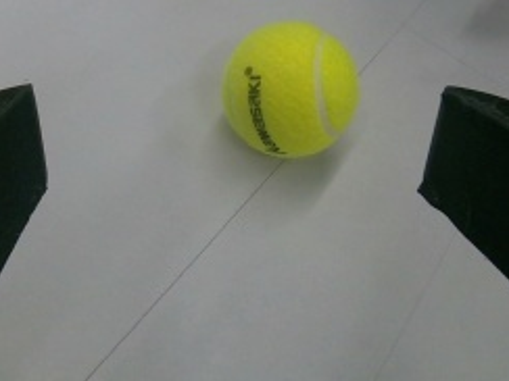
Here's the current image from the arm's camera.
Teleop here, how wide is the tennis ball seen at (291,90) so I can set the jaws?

Approximately 62 mm.

